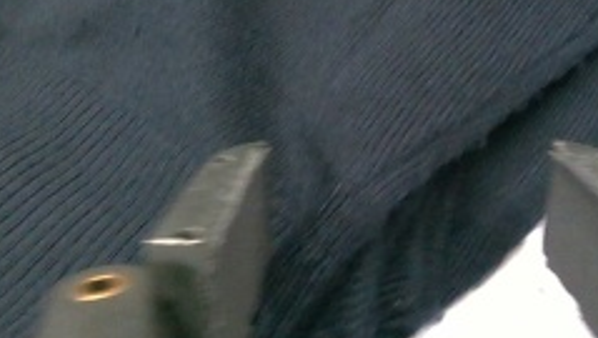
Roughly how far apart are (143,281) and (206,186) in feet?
0.070

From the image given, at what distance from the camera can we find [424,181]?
0.335 ft

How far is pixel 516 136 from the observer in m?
0.114

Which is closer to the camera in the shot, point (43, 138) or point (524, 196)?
point (524, 196)

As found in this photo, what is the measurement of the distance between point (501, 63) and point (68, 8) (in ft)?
0.429

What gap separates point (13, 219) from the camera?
12.5 centimetres

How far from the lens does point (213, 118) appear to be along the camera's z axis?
12.8 cm

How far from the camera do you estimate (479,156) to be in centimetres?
11.4

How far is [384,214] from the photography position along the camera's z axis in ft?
0.325

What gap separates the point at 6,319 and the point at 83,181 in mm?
32

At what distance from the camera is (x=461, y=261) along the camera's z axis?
0.101m

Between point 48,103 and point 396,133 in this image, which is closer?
point 396,133

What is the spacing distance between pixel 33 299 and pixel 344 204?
6.3 centimetres

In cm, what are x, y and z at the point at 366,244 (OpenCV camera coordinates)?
(1.3, 1.4, 10.0)

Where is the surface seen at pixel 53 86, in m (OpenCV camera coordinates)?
(-0.066, -0.023, 0.157)

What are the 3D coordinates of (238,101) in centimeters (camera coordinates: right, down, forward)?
(-1.4, -1.7, 13.7)

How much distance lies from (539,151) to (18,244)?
11.1cm

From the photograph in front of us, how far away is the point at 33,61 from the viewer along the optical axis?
16.9 cm

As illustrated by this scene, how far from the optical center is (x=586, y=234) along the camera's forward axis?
0.078m

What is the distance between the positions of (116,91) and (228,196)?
78 mm
